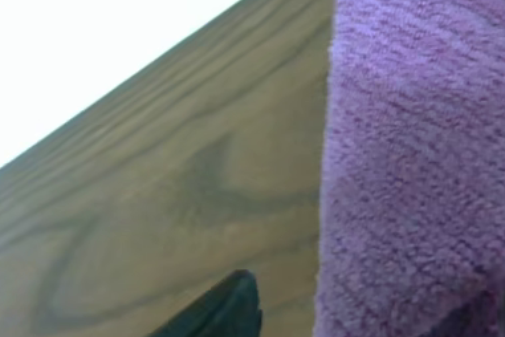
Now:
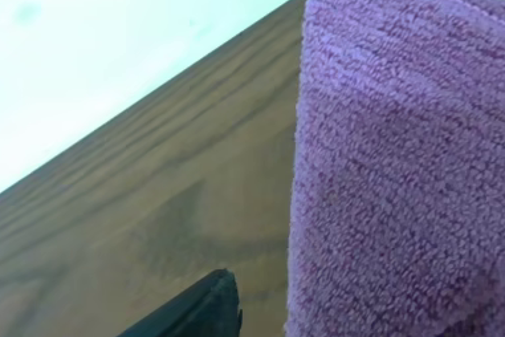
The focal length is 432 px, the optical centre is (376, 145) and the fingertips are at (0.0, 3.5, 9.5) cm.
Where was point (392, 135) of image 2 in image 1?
[436, 77]
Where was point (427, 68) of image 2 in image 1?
[476, 2]
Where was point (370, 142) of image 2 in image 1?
[411, 84]
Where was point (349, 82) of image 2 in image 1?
[389, 20]
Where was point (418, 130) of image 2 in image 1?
[464, 71]
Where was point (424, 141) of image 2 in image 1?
[471, 83]
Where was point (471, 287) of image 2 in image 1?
out of view
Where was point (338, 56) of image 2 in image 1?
out of view
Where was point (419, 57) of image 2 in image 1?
out of view
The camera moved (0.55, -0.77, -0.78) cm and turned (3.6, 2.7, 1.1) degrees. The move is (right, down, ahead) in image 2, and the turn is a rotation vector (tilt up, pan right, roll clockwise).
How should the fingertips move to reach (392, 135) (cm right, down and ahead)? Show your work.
In image 1: (436, 77)
Lens distortion: small
Corrected for the turn = (436, 77) rotated by (-3.6, -2.7, -1.1) degrees = (414, 104)
Disparity in y = 104 − 135 = -31 px
Pixels from centre = 104 − 145 = -41 px
Depth = (focal length × move down − pixels from centre × move ahead) / disparity = (432 × (-0.77) − (-41) × (-0.78)) / (-31) = (-332.64 − 31.98) / (-31) = -364.62 / (-31) = 11.8 cm
Right of the camera = (x − centre x) × depth / focal length = (392 − 376) × 11.8 / 432 = 0.4 cm
Down from the camera = (y − centre y) × depth / focal length = (135 − 145) × 11.8 / 432 = -0.3 cm
Offset = (right, down, depth) − fingertips = (0.4, -0.3, 11.8) − (0.0, 3.5, 9.5) = (0.4, -3.8, 2.3) cm
Would the fingertips close on that exact spot? no
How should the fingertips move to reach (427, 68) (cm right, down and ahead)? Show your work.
In image 1: (476, 2)
Lens distortion: small
Corrected for the turn = (476, 2) rotated by (-3.6, -2.7, -1.1) degrees = (451, 31)
Disparity in y = 31 − 68 = -37 px
Pixels from centre = 31 − 145 = -114 px
Depth = (focal length × move down − pixels from centre × move ahead) / disparity = (432 × (-0.77) − (-114) × (-0.78)) / (-37) = (-332.64 − 88.92) / (-37) = -421.56 / (-37) = 11.4 cm
Right of the camera = (x − centre x) × depth / focal length = (427 − 376) × 11.4 / 432 = 1.3 cm
Down from the camera = (y − centre y) × depth / focal length = (68 − 145) × 11.4 / 432 = -2.0 cm
Offset = (right, down, depth) − fingertips = (1.3, -2.0, 11.4) − (0.0, 3.5, 9.5) = (1.3, -5.5, 1.9) cm
Would the fingertips close on that exact spot? no
